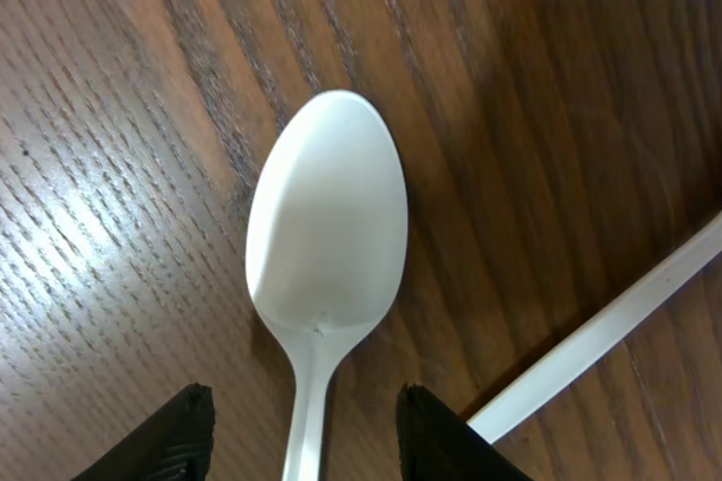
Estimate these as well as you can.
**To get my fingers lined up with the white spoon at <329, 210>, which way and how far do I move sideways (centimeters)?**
0.8 centimetres to the right

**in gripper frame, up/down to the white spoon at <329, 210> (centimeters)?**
3.4 centimetres up

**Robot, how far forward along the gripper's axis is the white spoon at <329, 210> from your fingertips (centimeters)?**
About 2.9 centimetres

